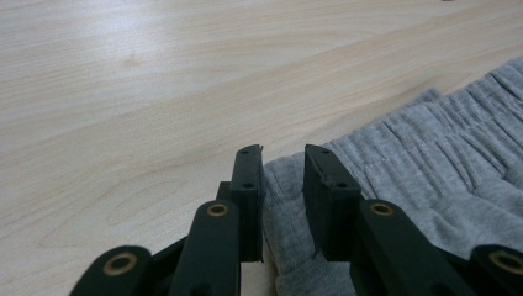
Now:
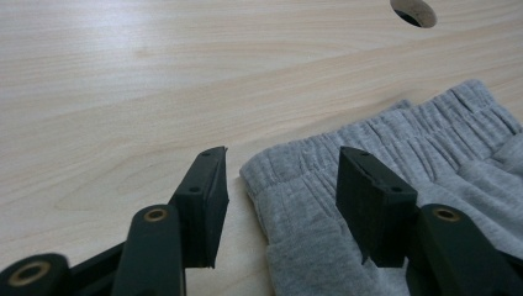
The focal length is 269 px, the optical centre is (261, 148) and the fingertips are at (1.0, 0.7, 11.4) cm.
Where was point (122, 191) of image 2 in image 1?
[113, 222]
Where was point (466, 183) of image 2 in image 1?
[517, 190]
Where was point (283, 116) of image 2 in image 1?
[290, 120]
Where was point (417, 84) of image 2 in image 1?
[446, 67]
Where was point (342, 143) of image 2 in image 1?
[354, 151]
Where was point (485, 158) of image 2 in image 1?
out of view
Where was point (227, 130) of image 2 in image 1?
[227, 141]
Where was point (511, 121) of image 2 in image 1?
out of view
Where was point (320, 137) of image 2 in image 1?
[328, 145]
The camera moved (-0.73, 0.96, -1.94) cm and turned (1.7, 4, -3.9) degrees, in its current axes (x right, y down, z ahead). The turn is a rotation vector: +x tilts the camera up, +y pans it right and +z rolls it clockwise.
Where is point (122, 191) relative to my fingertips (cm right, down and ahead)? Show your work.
In image 1: (113, 222)
Lens distortion: small
Without the rotation = (113, 222) rotated by (-1.7, -4, 3.9) degrees = (81, 223)
Parallax in x = 81 − 122 = -41 px
Pixels from centre = 81 − 261 = -180 px
Depth = (focal length × move right − pixels from centre × move ahead) ÷ parallax = (269 × (-0.73) − (-180) × (-1.94)) ÷ (-41) = (-196.37 − 349.2) ÷ (-41) = -545.57 ÷ (-41) = 13.3 cm
Right of the camera = (x − centre x) × depth ÷ focal length = (122 − 261) × 13.3 ÷ 269 = -6.9 cm
Down from the camera = (y − centre y) × depth ÷ focal length = (191 − 148) × 13.3 ÷ 269 = 2.1 cm
Offset = (right, down, depth) − fingertips = (-6.9, 2.1, 13.3) − (1.0, 0.7, 11.4) = (-7.9, 1.4, 1.9) cm
Would closing now pinch that exact spot? no
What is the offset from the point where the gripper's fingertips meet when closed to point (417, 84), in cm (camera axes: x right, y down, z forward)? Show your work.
In image 1: (446, 67)
Lens distortion: small
Without the rotation = (446, 67) rotated by (-1.7, -4, 3.9) degrees = (423, 90)
Parallax in x = 423 − 417 = 6 px, too small to triangulate
Estimated depth ≈ 21.6 cm
Right of the camera = (x − centre x) × depth ÷ focal length = (417 − 261) × 21.6 ÷ 269 = 12.5 cm
Down from the camera = (y − centre y) × depth ÷ focal length = (84 − 148) × 21.6 ÷ 269 = -5.1 cm
Offset = (right, down, depth) − fingertips = (12.5, -5.1, 21.6) − (1.0, 0.7, 11.4) = (11.5, -5.8, 10.2) cm
Would closing now pinch that exact spot? no
